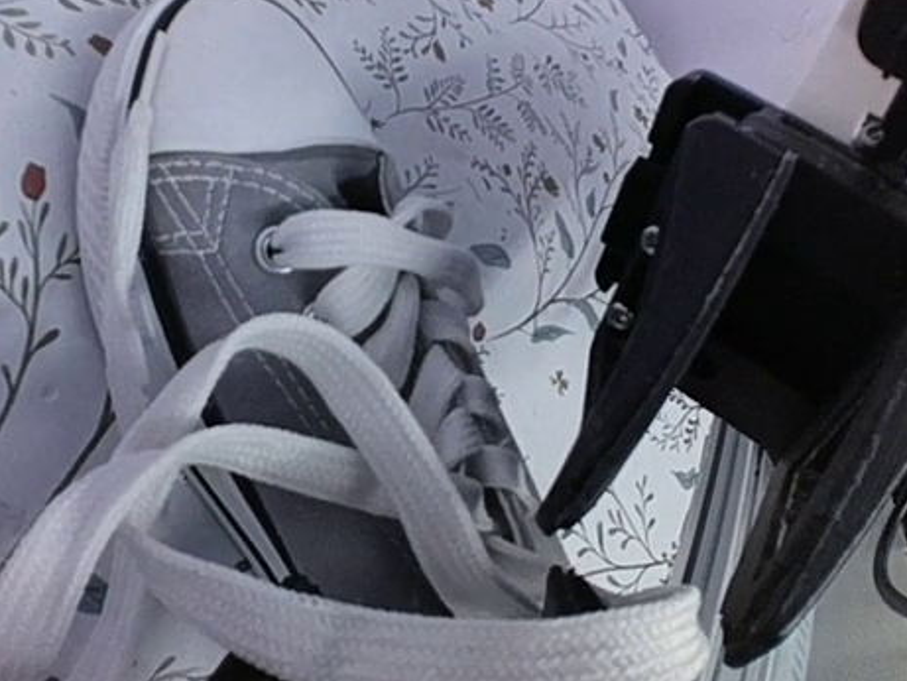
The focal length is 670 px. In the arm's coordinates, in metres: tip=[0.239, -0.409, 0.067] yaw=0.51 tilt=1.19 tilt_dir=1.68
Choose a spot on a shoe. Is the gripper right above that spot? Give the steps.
Shoe: at (302, 292)
Going straight down, the gripper lands at: (434, 603)
Error right in the image: about -0.020 m
Error up in the image: about 0.055 m
Image right, in the arm's axes = (cos(yaw), sin(yaw)) = (cos(0.51), sin(0.51)) = (0.873, 0.488)
Image up, in the arm's axes = (-sin(yaw), cos(yaw)) = (-0.488, 0.873)
Move = error right * image right + error up * image up = -0.020 * (0.873, 0.488) + 0.055 * (-0.488, 0.873) = (-0.044, 0.038) m
Target = tip + move = (0.239, -0.409) + (-0.044, 0.038) = (0.195, -0.371) m
Distance to move = sqrt((-0.044)^2 + 0.038^2) = 0.058 m
Lined up (within 0.02 m)? 0.058 >= 0.02, so no
